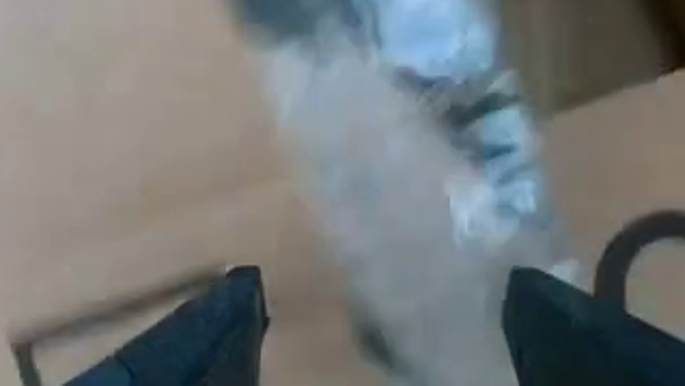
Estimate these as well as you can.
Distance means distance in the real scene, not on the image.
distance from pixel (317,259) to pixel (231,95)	1.2 inches
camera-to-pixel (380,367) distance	4.7 inches
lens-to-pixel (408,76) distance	4.7 inches
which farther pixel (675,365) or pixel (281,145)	pixel (281,145)
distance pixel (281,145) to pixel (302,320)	1.2 inches
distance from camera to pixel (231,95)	4.6 inches
